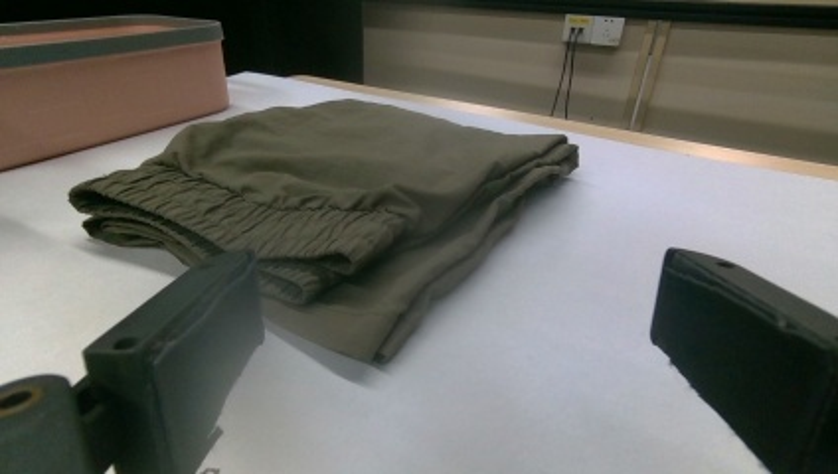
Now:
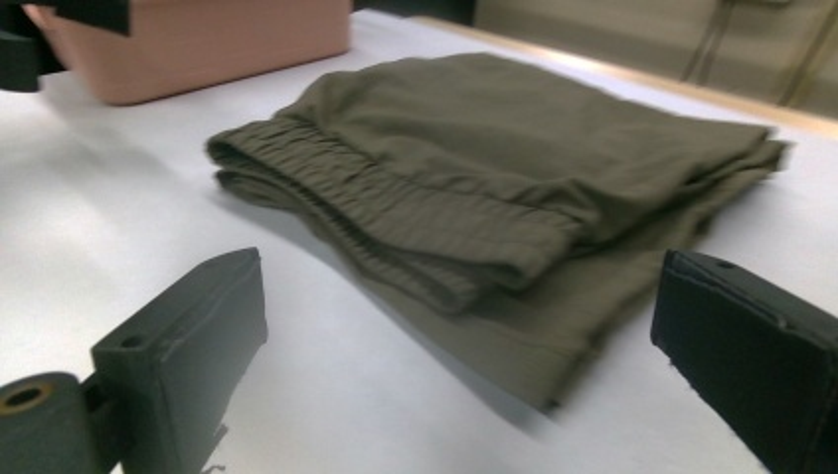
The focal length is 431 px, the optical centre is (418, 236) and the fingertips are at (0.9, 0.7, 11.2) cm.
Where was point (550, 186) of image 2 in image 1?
[378, 192]
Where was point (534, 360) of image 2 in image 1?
[362, 324]
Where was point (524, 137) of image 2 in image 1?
[370, 161]
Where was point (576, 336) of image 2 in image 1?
[395, 301]
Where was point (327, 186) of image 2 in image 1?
[188, 216]
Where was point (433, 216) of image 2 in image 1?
[286, 229]
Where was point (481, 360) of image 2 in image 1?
[323, 335]
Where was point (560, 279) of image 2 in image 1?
[393, 265]
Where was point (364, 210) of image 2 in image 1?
[224, 232]
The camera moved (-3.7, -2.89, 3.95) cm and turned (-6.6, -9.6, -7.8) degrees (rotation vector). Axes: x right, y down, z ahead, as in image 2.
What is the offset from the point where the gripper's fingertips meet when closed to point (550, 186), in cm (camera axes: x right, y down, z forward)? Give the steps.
Match in image 1: (378, 192)
Lens distortion: small
Without the rotation = (378, 192) rotated by (6.6, 9.6, 7.8) degrees = (460, 141)
Shift in x = 460 − 550 = -90 px
Pixels from centre = 460 − 418 = 42 px
Depth = (focal length × move right − pixels from centre × move ahead) ÷ shift = (431 × (-3.7) − 42 × 3.95) ÷ (-90) = (-1594.7 − 165.9) ÷ (-90) = -1760.6 ÷ (-90) = 19.6 cm
Right of the camera = (x − centre x) × depth ÷ focal length = (550 − 418) × 19.6 ÷ 431 = 6.0 cm
Down from the camera = (y − centre y) × depth ÷ focal length = (186 − 236) × 19.6 ÷ 431 = -2.3 cm
From the fingertips = (right, down, depth) − fingertips = (6.0, -2.3, 19.6) − (0.9, 0.7, 11.2) = (5.1, -3.0, 8.4) cm
If I closed now, would that point be between the fingertips? no
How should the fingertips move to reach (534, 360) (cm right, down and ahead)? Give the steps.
Match in image 1: (362, 324)
Lens distortion: small
Without the rotation = (362, 324) rotated by (6.6, 9.6, 7.8) degrees = (427, 269)
Shift in x = 427 − 534 = -107 px
Pixels from centre = 427 − 418 = 9 px
Depth = (focal length × move right − pixels from centre × move ahead) ÷ shift = (431 × (-3.7) − 9 × 3.95) ÷ (-107) = (-1594.7 − 35.55) ÷ (-107) = -1630.25 ÷ (-107) = 15.2 cm
Right of the camera = (x − centre x) × depth ÷ focal length = (534 − 418) × 15.2 ÷ 431 = 4.1 cm
Down from the camera = (y − centre y) × depth ÷ focal length = (360 − 236) × 15.2 ÷ 431 = 4.4 cm
From the fingertips = (right, down, depth) − fingertips = (4.1, 4.4, 15.2) − (0.9, 0.7, 11.2) = (3.2, 3.7, 4.0) cm
If I closed now, would that point be between the fingertips? no
